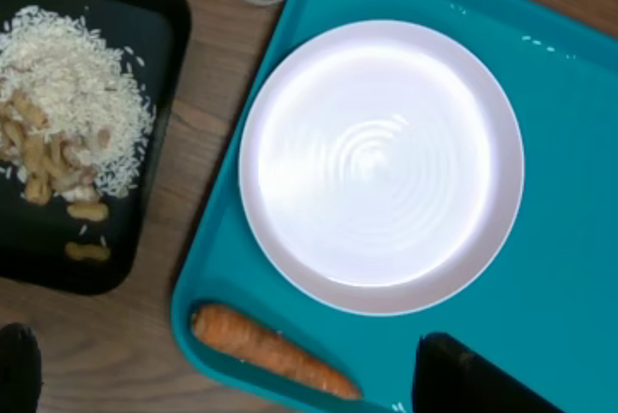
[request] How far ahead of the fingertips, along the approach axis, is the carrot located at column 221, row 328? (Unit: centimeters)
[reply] 18.6 cm from the fingertips.
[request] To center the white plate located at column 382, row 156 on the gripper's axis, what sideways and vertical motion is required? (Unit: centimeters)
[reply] Move the gripper 10.2 cm right and 9.0 cm down.
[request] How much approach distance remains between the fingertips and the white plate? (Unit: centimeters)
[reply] Something like 26.2 cm.
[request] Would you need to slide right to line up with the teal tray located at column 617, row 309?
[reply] Yes
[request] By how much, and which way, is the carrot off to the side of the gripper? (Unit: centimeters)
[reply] For the carrot: 0.4 cm left.
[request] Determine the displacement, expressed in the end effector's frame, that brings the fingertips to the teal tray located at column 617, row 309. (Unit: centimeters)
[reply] The hand-frame displacement from the fingertips to the teal tray located at column 617, row 309 is 27.6 cm right, 19.7 cm down and 23.5 cm forward.
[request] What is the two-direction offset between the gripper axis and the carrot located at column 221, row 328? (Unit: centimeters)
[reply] To line the gripper up with the carrot located at column 221, row 328 in its own frame, it should move 0.4 cm left and 16.8 cm down.
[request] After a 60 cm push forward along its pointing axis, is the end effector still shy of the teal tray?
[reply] No
